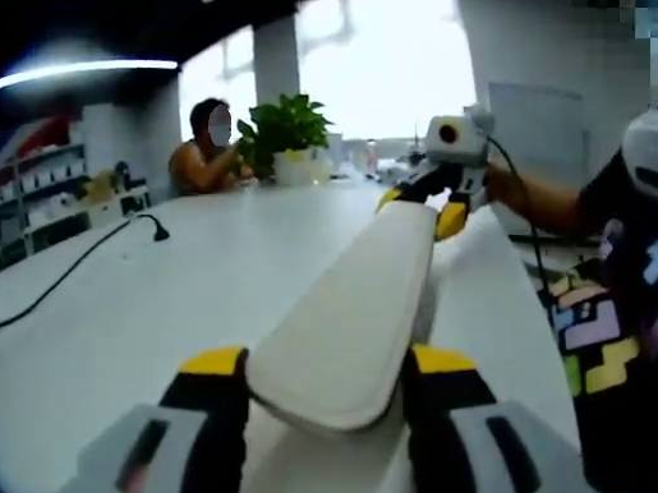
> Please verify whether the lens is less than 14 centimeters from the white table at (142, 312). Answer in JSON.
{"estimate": false}
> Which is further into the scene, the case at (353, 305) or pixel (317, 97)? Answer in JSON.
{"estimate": "pixel (317, 97)"}
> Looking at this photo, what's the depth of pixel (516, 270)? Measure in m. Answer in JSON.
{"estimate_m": 0.24}
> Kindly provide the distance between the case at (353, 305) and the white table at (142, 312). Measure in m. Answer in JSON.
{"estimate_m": 0.23}
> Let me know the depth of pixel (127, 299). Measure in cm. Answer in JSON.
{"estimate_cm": 25}
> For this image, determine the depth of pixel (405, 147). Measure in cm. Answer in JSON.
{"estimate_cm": 226}
